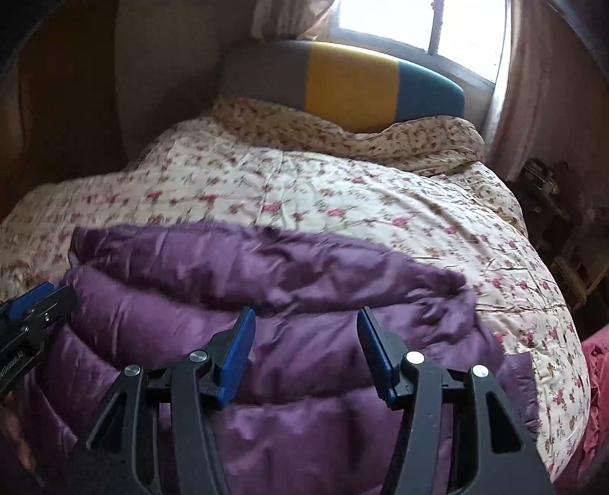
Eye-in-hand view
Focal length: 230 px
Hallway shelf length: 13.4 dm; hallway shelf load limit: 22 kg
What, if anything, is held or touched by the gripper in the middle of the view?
Nothing clearly held; it may be touching the purple fabric
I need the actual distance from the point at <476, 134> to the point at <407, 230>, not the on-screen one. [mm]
~924 mm
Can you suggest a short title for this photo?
Purple Padding on a Floral Bed
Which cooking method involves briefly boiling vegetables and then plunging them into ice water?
Blanching
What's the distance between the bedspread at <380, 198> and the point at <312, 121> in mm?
~580 mm
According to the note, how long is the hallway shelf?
The hallway shelf is 13.4 dm long.
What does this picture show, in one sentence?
A robot gripper with blue-tipped fingers is in front of a puffy purple quilted item on a bed with floral bedding, near a bright window.
